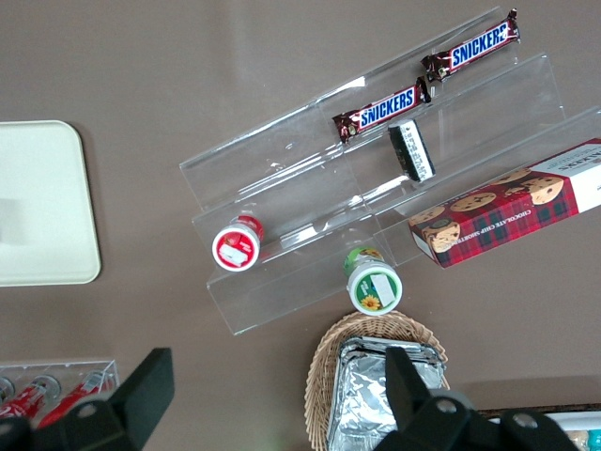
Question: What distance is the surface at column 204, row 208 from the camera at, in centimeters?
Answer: 57.3 centimeters

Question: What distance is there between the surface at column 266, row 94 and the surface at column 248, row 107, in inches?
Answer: 1.3 inches

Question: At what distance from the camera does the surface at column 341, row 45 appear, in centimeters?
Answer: 52.7 centimeters

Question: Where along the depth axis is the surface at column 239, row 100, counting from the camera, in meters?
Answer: 0.543 meters

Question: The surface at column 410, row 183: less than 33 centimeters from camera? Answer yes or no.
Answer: No

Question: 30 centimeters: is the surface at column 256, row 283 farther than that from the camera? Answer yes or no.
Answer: Yes

